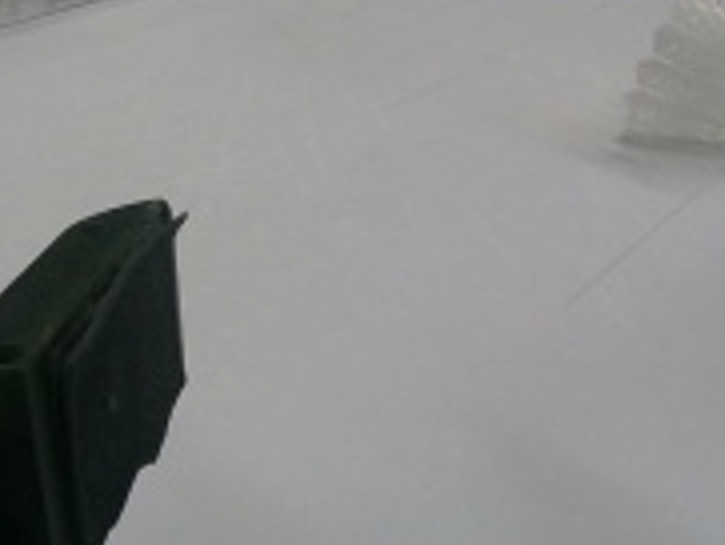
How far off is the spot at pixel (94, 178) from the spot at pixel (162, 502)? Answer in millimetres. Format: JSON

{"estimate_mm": 146}

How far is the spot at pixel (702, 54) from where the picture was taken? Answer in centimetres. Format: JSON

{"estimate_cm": 28.2}

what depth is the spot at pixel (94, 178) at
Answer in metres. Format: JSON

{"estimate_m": 0.296}

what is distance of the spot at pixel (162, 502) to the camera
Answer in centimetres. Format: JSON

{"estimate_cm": 18.5}

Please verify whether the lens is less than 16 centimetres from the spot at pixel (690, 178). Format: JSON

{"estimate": false}

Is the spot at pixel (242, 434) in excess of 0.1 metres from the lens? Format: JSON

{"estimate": true}

